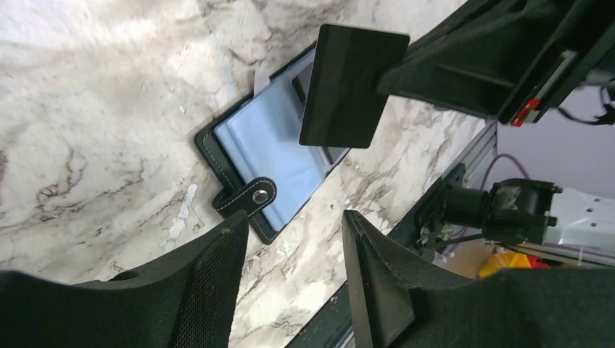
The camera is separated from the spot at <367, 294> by 9.6 centimeters.
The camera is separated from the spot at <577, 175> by 63.2 centimeters.
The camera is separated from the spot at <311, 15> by 25.3 centimeters.
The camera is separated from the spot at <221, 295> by 10.4 centimeters.
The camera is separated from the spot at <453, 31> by 18.3 centimeters.
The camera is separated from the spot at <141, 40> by 16.4 centimeters.
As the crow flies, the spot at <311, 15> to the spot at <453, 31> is 11.8 centimeters.
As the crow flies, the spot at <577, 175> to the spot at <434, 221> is 39.6 centimeters.
